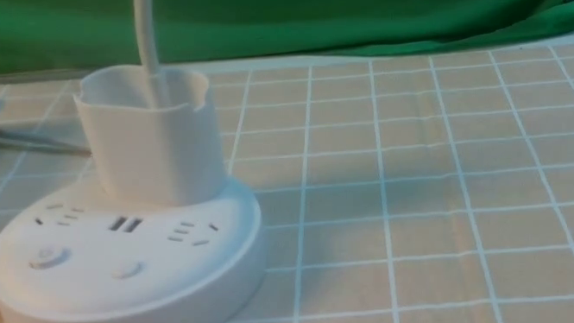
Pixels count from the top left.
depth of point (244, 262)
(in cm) 37.5 cm
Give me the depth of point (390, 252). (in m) 0.410 m
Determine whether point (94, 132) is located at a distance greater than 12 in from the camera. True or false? True
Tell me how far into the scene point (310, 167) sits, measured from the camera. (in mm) 497 mm
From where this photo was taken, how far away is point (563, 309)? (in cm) 35.5 cm
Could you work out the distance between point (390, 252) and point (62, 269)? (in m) 0.161 m
